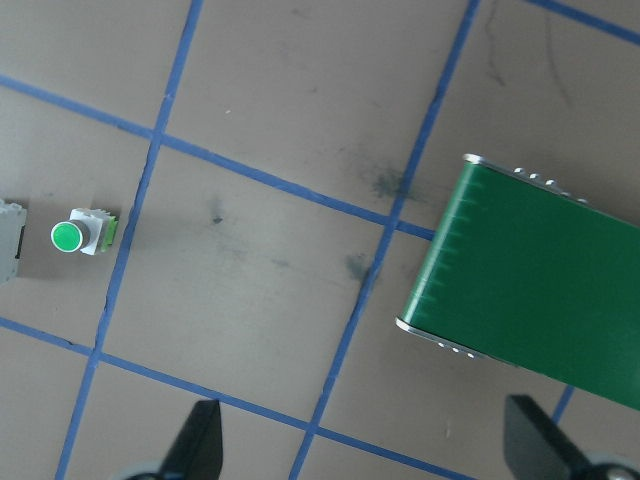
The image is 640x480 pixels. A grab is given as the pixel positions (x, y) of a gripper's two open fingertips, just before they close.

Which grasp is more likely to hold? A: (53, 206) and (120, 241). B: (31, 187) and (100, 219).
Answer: A

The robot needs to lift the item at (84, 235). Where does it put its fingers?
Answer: [[47, 227], [126, 232]]

